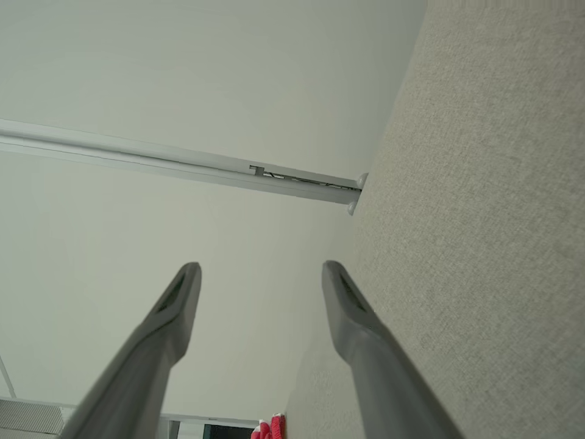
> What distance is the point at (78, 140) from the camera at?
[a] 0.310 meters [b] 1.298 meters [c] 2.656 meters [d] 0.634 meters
[d]
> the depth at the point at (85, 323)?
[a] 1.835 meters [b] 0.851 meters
[b]
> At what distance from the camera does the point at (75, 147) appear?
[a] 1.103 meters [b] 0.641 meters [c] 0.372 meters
[b]
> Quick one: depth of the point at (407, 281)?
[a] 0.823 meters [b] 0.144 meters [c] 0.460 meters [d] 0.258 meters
[d]
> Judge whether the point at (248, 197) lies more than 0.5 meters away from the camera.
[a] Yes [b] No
[a]
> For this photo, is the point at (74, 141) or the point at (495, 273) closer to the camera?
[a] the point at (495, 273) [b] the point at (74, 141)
[a]
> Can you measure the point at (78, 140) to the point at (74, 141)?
0.011 meters.
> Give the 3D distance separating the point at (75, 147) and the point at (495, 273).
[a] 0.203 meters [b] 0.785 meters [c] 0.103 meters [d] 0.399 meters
[b]
